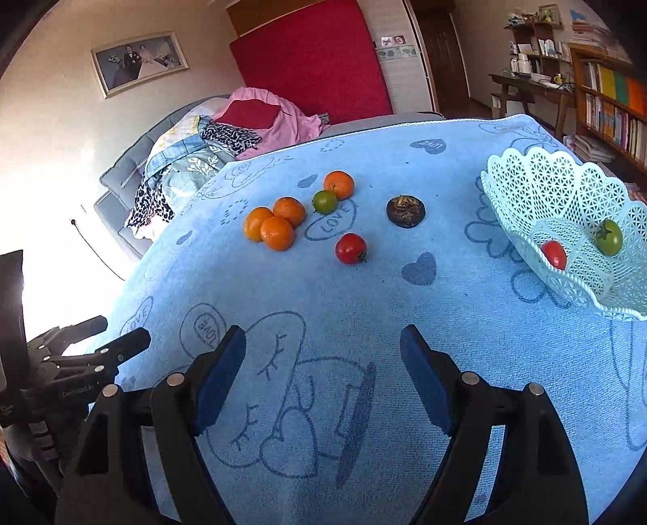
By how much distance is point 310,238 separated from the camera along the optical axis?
11.01 inches

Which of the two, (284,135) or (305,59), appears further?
(305,59)

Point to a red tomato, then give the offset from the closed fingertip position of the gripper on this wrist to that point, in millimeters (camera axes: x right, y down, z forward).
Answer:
(350, 248), offset (26, -51, 91)

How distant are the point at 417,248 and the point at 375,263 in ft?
0.140

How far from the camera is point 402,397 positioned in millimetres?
137

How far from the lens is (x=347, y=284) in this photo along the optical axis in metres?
0.218

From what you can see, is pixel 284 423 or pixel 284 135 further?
pixel 284 135

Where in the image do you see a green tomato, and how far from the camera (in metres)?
(325,201), 0.289 metres

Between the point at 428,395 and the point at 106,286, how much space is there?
1.966 metres

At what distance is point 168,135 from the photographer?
1.147 metres

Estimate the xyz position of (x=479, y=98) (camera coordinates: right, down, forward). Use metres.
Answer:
(2.864, -3.005, 3.031)

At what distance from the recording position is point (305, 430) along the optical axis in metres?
0.141

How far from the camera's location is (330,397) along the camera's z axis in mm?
153

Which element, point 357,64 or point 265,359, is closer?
point 265,359

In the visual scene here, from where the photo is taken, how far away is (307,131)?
73.72 inches

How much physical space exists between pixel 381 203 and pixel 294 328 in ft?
0.580

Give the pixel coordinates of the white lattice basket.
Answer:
[534,178]

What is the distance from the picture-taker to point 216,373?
3.15 inches

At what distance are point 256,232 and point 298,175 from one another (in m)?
0.168

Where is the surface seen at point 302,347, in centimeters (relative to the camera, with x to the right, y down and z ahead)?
(-1.4, 6.5, 18.8)
